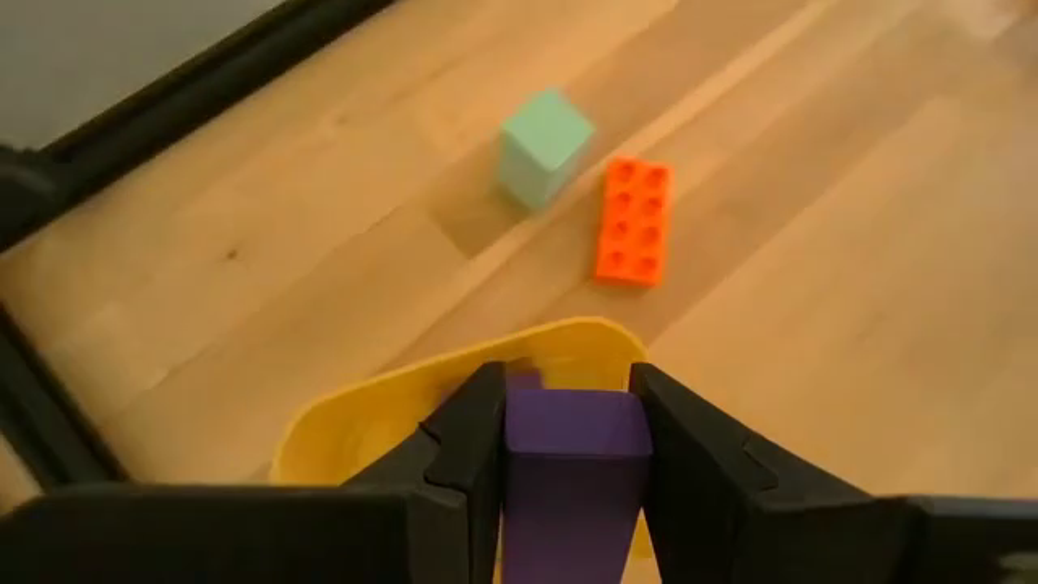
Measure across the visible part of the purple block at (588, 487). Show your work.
Real size ≈ 2.2 cm
Edges: (506, 485), (642, 489)
Size in pixels = sqrt((642 - 506)^2 + (489 - 485)^2) = 136 px
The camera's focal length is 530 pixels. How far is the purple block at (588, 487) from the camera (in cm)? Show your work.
Depth = focal length * real size / size in pixels = 530 * 2.2 / 136 = 8.6 cm
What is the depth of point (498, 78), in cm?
30.6
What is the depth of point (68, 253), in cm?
25.8
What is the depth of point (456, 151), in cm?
29.3
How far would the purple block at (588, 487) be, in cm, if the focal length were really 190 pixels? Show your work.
Depth = focal length * real size / size in pixels = 190 * 2.2 / 136 = 3.1 cm
